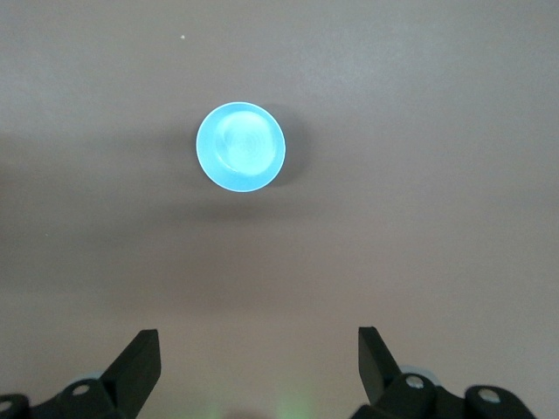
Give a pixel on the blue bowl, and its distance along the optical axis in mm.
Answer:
(240, 146), 496 mm

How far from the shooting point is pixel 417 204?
0.512 metres

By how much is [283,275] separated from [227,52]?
34.6 centimetres

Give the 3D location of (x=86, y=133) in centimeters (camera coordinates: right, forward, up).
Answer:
(-29.1, 49.9, 11.4)

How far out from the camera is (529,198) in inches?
19.75

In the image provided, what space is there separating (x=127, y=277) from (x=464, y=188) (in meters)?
0.560

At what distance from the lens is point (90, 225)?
0.545 meters

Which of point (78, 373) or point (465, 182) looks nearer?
point (465, 182)

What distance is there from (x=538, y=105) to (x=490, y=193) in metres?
0.133

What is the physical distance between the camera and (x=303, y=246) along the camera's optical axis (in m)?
0.543

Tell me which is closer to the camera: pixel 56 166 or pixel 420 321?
pixel 56 166

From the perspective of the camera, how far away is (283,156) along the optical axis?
46.9 centimetres

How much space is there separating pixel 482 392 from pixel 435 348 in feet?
1.889

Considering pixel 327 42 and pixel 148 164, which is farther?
pixel 148 164

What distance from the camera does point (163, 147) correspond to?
50.1 cm

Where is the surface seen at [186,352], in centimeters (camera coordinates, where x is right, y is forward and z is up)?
(-17.6, 62.0, -26.1)

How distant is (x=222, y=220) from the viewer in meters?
0.534

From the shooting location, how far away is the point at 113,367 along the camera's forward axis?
0.117 metres
